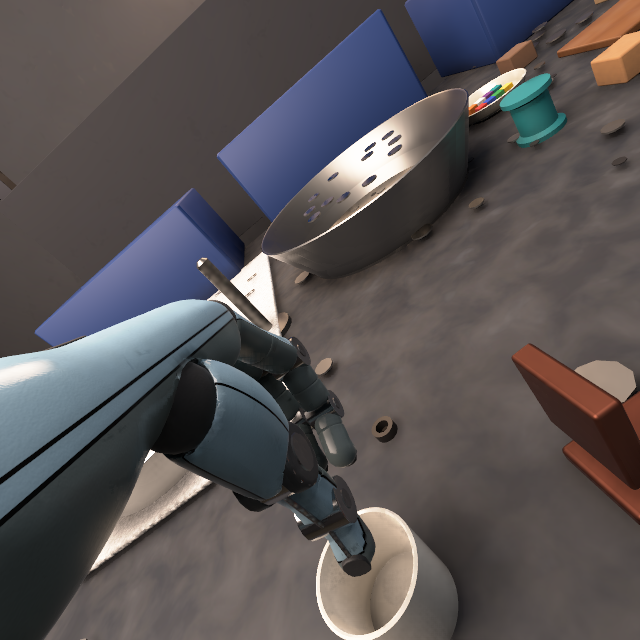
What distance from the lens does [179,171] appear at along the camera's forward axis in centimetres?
129.0

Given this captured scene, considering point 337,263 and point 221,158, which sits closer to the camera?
point 337,263

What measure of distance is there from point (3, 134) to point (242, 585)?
2289mm

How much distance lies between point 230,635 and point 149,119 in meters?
1.329

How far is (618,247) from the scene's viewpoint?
12.24 inches

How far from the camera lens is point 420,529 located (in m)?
0.253

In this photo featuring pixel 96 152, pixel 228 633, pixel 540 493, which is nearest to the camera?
pixel 540 493

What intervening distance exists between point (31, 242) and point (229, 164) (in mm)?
1682

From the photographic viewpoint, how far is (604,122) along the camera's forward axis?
0.447 meters

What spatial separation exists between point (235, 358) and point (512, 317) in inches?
10.61

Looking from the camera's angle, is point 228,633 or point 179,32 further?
point 179,32

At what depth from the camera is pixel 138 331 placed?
0.327ft

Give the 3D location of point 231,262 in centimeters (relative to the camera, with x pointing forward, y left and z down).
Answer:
(96.9, 21.4, -13.9)

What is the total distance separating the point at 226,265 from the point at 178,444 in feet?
2.960

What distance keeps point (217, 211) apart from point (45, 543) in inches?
55.15

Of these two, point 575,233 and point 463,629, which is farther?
point 575,233

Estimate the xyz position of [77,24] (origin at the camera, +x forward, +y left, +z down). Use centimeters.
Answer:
(169.5, 102.5, -125.0)

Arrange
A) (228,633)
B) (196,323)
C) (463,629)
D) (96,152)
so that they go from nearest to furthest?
1. (196,323)
2. (463,629)
3. (228,633)
4. (96,152)

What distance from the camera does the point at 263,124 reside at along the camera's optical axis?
34.61 inches

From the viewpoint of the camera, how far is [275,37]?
3.872 feet

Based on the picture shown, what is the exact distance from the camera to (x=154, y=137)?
123.8 centimetres

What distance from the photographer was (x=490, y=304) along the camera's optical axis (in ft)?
1.171

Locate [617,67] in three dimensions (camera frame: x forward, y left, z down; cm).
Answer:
(47.1, -34.9, -29.7)
